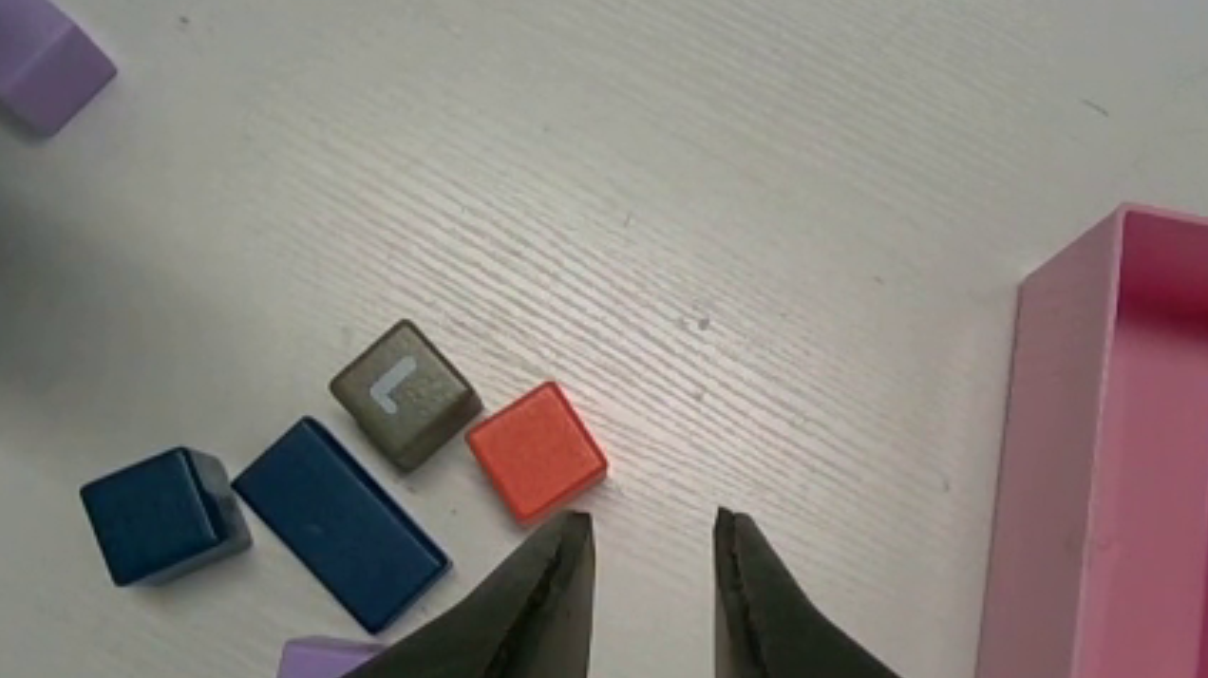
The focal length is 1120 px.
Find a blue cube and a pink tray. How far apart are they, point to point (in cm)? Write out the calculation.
Blue cube: at (163, 514), depth: about 29.8 cm
Pink tray: at (1189, 386), depth: about 35.8 cm
Offset across the image: about 30.4 cm
Depth offset = 35.8 - 29.8 = 6.0 cm
Distance = sqrt(offset across the image^2 + depth offset^2) = sqrt(30.4^2 + 6.0^2) = 31.0 cm
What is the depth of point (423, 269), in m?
0.343
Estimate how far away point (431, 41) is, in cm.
35.4
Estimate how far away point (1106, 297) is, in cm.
28.9
